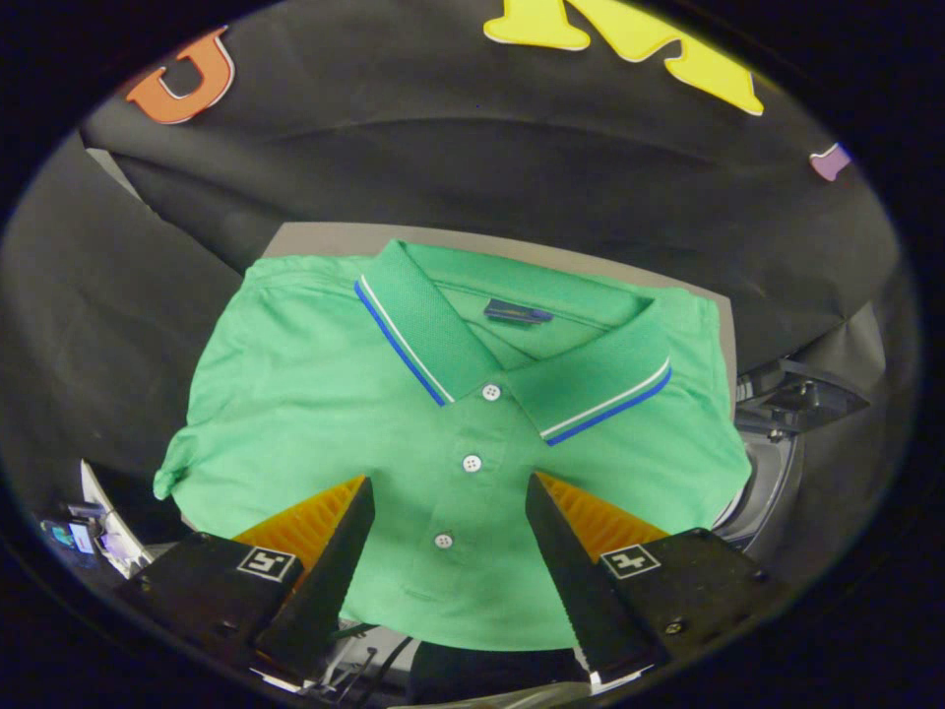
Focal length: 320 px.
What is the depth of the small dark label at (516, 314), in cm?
15.0
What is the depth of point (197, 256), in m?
0.552
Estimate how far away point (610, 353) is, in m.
0.129
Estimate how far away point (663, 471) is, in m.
0.122
